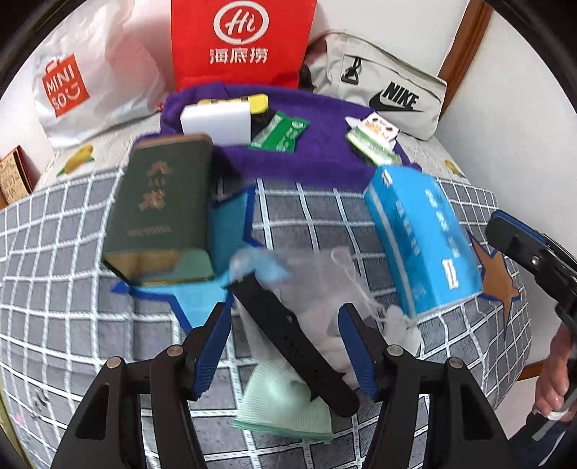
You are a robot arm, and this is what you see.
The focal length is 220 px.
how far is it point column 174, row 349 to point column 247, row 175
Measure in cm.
Around 19.3 centimetres.
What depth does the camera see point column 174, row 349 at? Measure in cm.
Around 7.3 centimetres.
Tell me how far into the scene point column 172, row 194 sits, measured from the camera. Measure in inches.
Around 5.3 inches.
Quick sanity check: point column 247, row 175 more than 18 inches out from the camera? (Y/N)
N.
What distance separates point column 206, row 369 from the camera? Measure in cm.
Around 7.3 centimetres.
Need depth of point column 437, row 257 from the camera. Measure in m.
Around 0.157 metres.
